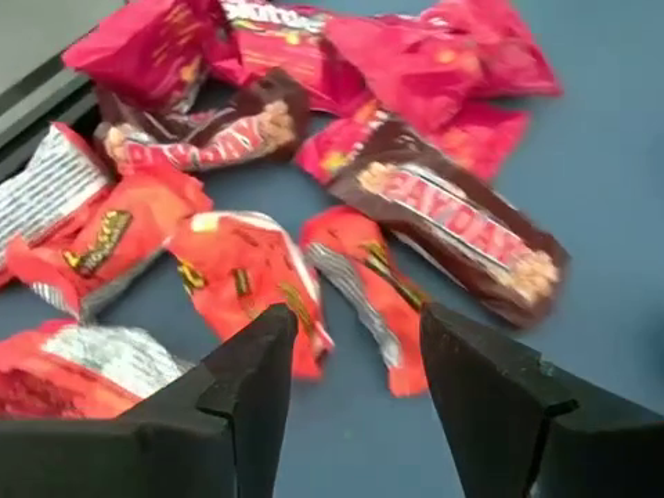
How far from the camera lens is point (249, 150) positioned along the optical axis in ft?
0.565

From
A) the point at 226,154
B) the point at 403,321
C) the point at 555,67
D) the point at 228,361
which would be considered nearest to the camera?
the point at 228,361

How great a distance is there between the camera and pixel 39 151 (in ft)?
0.525

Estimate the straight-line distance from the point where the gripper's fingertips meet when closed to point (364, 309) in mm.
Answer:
45

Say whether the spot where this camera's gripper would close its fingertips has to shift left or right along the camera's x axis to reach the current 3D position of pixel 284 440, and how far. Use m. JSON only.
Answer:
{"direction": "left", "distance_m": 0.021}

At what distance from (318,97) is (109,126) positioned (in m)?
0.090

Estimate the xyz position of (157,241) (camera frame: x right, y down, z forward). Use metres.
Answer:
(-0.063, -0.003, 0.159)

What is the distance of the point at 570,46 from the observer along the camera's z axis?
0.237 metres

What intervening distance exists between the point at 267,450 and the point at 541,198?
0.161 m

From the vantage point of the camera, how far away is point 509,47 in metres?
0.202

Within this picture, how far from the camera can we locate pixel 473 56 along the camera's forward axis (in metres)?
0.188

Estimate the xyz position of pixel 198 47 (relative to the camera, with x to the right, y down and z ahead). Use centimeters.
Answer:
(-5.5, -8.2, 18.0)

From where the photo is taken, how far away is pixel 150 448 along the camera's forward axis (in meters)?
0.037

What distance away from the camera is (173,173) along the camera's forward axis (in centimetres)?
16.8

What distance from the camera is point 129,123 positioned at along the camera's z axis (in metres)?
0.162

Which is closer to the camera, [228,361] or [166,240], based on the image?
[228,361]

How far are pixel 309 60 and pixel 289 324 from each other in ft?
0.481

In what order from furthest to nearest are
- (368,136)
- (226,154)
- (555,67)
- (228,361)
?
(555,67)
(368,136)
(226,154)
(228,361)

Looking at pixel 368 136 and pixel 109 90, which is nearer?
pixel 109 90

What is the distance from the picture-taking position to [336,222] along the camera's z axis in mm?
167

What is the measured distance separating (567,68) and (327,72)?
0.402 ft

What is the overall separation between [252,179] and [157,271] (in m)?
0.055

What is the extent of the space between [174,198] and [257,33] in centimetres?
8.7

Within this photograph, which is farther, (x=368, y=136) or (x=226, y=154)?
(x=368, y=136)

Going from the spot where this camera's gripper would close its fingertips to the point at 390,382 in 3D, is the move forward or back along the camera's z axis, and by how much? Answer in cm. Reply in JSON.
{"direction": "forward", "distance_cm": 4.1}

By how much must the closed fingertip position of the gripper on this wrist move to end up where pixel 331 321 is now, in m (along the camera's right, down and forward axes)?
(-0.006, 0.006, 0.053)

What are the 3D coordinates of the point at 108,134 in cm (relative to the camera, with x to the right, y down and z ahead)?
(-8.6, -4.4, 16.9)
